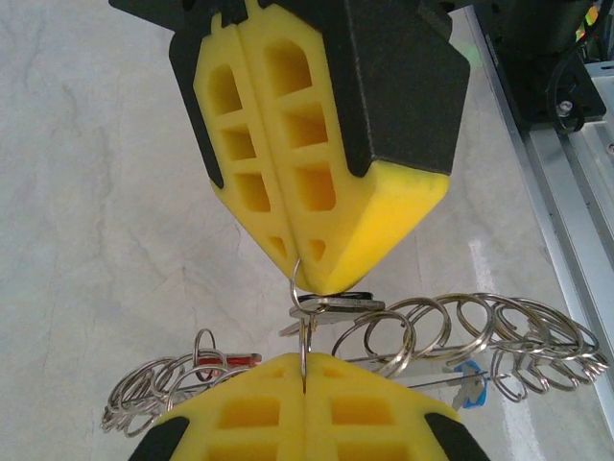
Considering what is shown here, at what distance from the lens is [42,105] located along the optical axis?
421mm

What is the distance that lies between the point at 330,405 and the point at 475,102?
0.35 m

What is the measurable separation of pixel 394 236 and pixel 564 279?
0.801 feet

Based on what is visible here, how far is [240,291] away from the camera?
29.2 centimetres

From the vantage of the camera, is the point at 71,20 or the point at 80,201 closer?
the point at 80,201

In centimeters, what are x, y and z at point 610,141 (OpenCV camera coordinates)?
(25.7, -7.5, 31.0)

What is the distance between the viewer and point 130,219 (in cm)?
33.4

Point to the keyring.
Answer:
(295, 279)

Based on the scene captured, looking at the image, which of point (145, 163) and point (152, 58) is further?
point (152, 58)

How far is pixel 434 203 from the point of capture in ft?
0.28

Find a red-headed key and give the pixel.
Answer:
[235,360]

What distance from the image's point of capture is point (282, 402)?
2.65 inches

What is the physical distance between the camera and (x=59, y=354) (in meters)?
0.29

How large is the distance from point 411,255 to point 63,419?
0.911ft

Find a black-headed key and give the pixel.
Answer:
[341, 301]

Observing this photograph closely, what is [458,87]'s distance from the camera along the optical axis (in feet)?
0.29

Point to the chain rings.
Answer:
(480, 336)

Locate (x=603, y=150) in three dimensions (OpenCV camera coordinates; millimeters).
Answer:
(249, -67, 307)

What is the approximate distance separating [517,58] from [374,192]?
372mm

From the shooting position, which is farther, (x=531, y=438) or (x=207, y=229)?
(x=207, y=229)

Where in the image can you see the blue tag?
(467, 381)

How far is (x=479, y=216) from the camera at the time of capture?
11.59 inches
